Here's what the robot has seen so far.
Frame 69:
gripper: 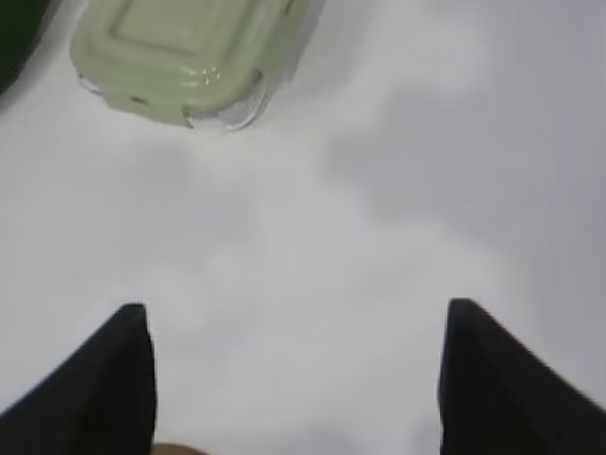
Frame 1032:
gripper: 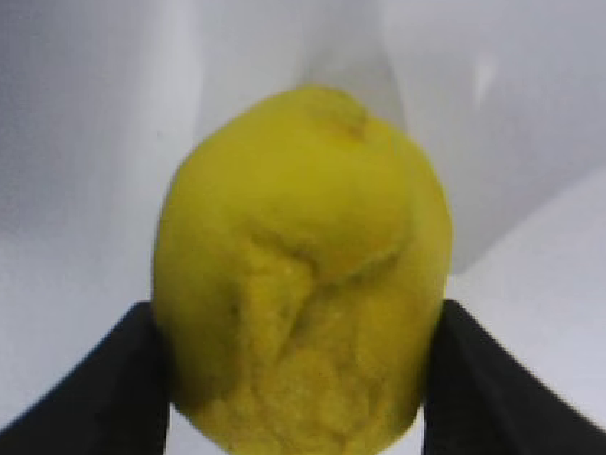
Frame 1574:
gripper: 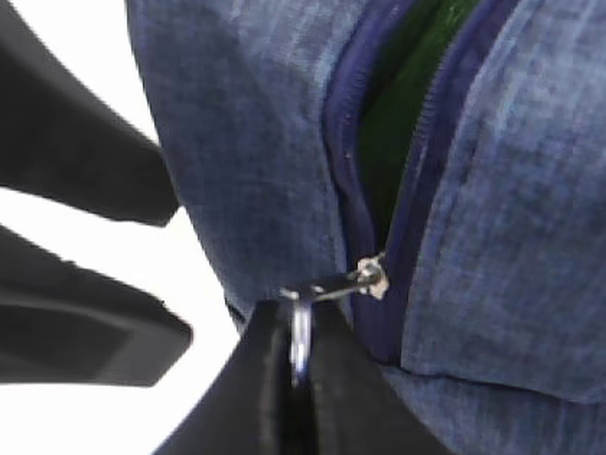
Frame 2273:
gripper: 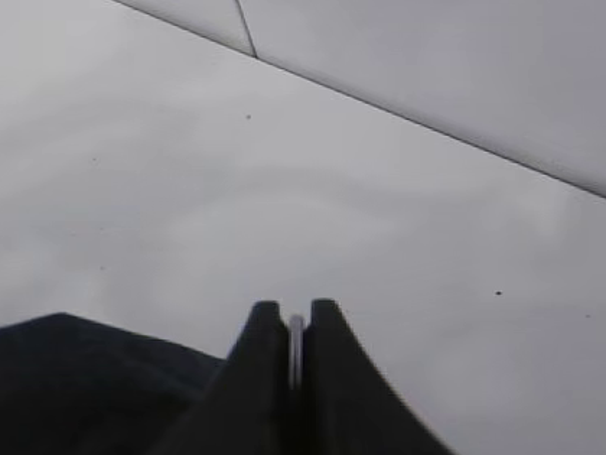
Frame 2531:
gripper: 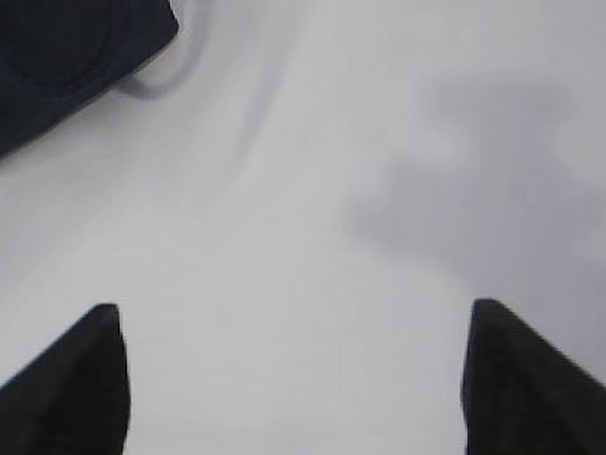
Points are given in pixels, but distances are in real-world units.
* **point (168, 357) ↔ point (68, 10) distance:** 24 centimeters
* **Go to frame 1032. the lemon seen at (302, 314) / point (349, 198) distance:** 2 centimeters
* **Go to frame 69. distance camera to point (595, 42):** 37 centimeters
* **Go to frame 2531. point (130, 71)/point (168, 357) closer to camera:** Point (168, 357)
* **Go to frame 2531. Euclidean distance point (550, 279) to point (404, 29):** 25 centimeters
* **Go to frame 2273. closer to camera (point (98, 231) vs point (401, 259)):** Point (401, 259)
